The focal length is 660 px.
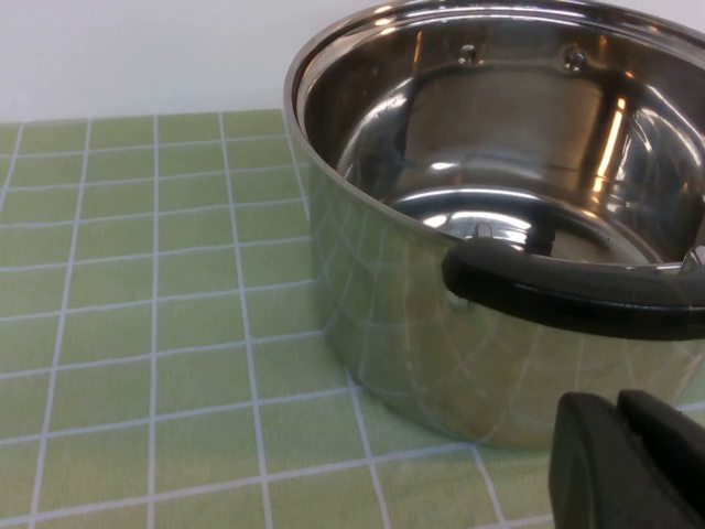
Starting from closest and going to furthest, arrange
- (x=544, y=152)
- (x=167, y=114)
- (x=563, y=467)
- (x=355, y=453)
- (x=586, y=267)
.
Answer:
(x=563, y=467) < (x=586, y=267) < (x=355, y=453) < (x=544, y=152) < (x=167, y=114)

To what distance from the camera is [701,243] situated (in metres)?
0.357

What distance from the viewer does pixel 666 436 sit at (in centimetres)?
9.4

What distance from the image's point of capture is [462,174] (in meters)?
0.447

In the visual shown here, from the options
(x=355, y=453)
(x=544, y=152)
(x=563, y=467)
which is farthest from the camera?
(x=544, y=152)

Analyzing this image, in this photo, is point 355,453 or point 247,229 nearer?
point 355,453

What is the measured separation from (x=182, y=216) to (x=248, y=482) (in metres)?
0.219

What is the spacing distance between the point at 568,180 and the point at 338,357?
196 millimetres

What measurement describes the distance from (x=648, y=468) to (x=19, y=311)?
0.379 metres

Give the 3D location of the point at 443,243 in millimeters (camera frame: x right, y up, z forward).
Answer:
(33, 11, 234)

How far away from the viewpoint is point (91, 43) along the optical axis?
51.6cm

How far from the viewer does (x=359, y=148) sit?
0.386 m

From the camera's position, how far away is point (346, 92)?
1.183ft

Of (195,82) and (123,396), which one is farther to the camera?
(195,82)

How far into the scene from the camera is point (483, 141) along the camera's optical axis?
17.09 inches

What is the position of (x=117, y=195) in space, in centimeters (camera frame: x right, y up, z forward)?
(-16.6, 5.6, 48.0)

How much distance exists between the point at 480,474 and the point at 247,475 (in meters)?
0.109

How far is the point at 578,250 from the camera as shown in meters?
0.431

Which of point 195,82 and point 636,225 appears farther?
point 195,82

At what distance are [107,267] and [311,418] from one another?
6.88 inches

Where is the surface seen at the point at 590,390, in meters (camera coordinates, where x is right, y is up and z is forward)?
(0.100, -0.048, 0.275)

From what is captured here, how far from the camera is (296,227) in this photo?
0.457m

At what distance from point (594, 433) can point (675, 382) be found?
220 millimetres
